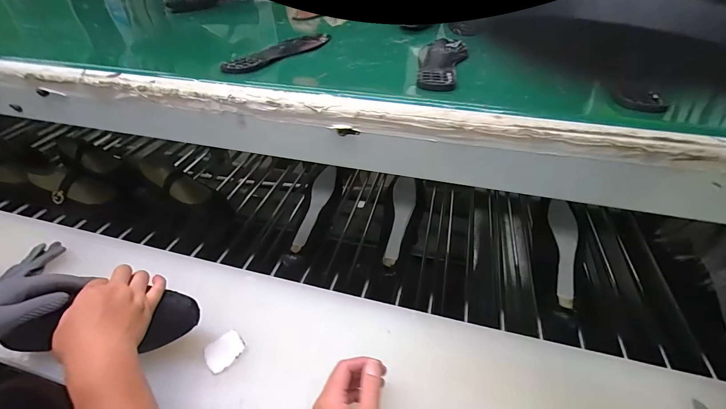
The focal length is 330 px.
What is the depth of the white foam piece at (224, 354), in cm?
49.2
